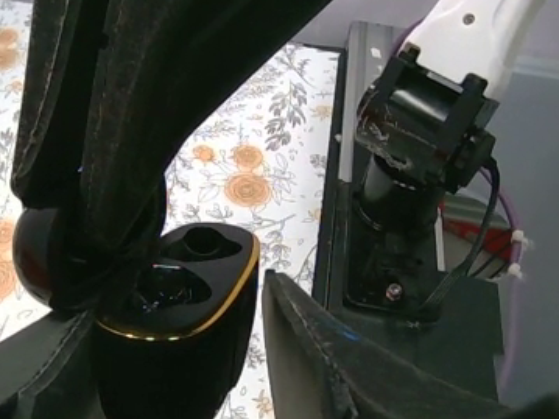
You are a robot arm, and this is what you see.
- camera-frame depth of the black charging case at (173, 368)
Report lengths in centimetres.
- 10.3 cm.
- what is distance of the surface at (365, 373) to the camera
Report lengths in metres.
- 0.087 m.
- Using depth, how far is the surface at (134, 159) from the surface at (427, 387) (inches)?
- 2.3 in.
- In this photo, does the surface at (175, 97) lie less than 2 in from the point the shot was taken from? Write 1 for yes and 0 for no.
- 0
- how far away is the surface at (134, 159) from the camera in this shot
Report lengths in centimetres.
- 10.4 cm.
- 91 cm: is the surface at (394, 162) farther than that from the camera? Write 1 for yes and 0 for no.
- 0
